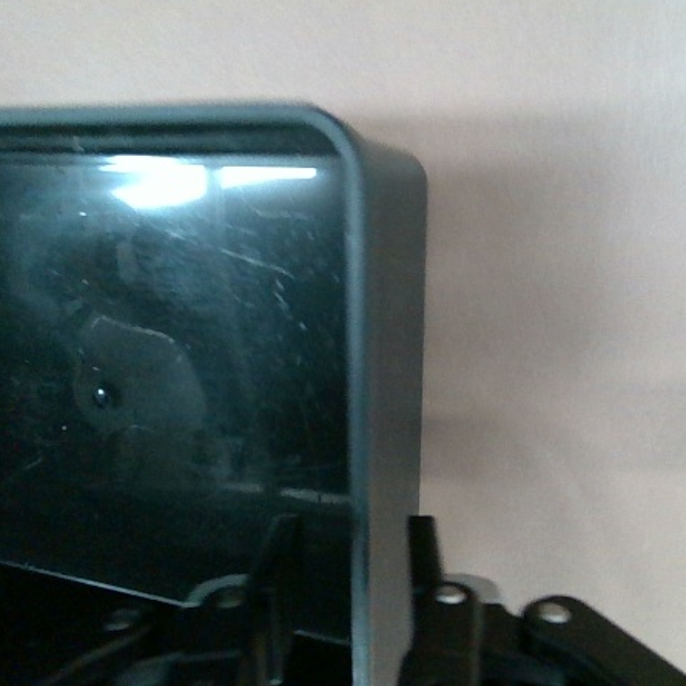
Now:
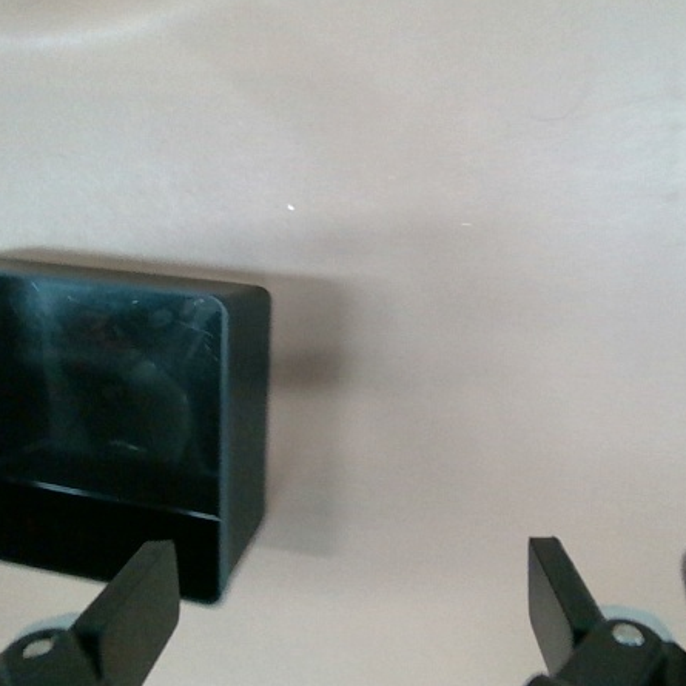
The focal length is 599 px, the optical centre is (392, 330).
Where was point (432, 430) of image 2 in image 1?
out of view
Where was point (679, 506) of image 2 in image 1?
out of view
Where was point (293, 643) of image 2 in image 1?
out of view
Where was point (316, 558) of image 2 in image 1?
out of view
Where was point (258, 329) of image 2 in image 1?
[409, 270]
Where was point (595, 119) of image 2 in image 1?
out of view
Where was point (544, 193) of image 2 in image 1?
out of view
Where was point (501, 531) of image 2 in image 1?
out of view
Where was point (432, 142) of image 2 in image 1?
out of view
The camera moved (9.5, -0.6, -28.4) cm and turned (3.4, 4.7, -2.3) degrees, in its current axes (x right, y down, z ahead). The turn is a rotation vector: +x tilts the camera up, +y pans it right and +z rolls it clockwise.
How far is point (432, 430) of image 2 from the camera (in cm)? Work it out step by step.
Match in image 1: out of view, so can't triangulate
Estimated depth ≈ 49.4 cm
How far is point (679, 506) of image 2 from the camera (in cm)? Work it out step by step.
Match in image 1: out of view, so can't triangulate
Estimated depth ≈ 46.4 cm
